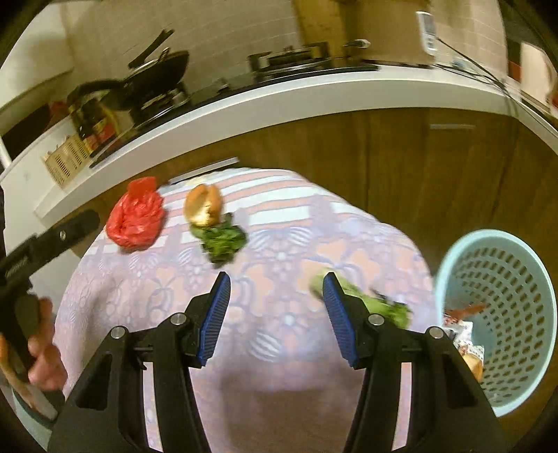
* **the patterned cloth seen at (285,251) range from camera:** 0.214 metres
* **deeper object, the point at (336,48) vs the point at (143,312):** the point at (336,48)
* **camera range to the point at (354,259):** 0.192 metres
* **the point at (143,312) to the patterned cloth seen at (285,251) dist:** 0.183 metres
